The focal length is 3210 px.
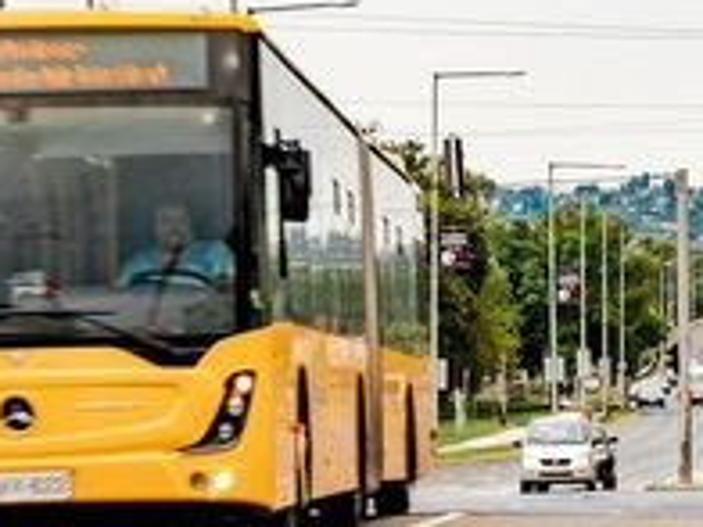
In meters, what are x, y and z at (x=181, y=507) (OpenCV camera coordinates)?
(-0.98, 1.41, 18.58)

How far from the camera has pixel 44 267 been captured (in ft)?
60.4

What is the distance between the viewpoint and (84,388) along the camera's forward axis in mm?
18253

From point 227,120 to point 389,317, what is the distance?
383 inches

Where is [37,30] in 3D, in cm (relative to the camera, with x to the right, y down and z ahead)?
(-181, -135, 1883)

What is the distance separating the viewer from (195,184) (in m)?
18.5

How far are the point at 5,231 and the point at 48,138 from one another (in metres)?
0.61

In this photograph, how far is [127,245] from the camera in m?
18.5

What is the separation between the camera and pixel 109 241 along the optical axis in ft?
60.7

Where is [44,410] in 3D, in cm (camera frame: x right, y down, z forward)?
(-173, 83, 1829)

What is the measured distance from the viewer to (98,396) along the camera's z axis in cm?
1826

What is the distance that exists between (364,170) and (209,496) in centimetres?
897

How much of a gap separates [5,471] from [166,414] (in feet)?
3.17

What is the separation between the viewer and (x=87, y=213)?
60.9 feet

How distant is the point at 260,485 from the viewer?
60.6 ft

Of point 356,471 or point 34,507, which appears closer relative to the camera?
point 34,507

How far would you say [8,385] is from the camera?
1831cm

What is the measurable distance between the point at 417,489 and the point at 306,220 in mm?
45126

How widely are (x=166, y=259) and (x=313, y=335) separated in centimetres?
295
